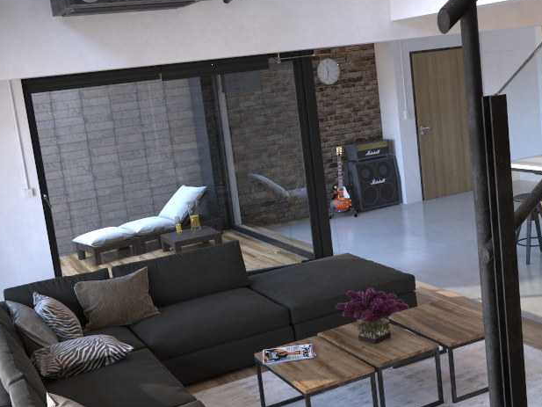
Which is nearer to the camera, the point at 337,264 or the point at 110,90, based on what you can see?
the point at 337,264

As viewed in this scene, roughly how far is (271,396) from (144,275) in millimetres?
1344

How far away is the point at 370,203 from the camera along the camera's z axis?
1087 cm

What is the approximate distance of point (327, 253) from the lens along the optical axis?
7547 mm

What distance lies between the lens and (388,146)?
1095 cm

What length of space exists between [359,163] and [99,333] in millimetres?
6341

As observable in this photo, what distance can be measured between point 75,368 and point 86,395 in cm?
34

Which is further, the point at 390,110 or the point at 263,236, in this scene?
the point at 390,110

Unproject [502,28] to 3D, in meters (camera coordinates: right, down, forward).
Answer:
(2.28, -1.72, 7.50)

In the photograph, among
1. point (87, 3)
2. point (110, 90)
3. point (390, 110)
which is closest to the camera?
point (87, 3)

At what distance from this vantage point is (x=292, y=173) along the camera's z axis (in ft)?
24.3

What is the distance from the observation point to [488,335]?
1165 mm

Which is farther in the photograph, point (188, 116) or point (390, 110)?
point (390, 110)

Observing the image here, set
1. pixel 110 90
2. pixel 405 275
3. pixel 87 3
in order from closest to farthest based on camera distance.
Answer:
pixel 87 3 → pixel 405 275 → pixel 110 90

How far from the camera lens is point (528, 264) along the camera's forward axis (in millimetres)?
1127

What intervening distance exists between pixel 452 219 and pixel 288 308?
4.96 metres

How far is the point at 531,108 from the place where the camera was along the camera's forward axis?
1.10 metres

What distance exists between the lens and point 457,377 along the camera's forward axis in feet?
15.0

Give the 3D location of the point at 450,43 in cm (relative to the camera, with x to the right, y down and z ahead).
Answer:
(257, -229, 1101)

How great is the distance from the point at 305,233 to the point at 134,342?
2.95 metres

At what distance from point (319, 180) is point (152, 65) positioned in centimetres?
192

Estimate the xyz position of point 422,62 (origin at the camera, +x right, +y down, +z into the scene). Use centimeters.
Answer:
(214, -198, 1085)

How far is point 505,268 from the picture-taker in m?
1.10
